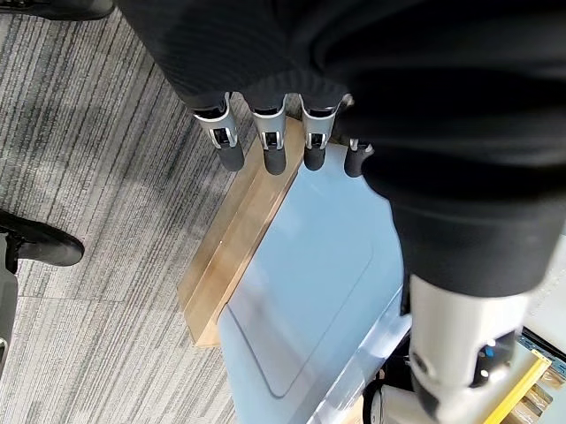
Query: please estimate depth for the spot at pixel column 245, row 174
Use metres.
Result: Approximately 0.652m
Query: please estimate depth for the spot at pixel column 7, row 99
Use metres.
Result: Approximately 0.425m
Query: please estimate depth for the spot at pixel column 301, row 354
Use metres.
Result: Approximately 0.369m
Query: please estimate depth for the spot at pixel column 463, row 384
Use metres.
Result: Approximately 0.096m
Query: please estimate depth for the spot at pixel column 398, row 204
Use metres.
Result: Approximately 0.067m
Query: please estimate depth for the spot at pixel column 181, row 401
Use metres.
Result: Approximately 1.001m
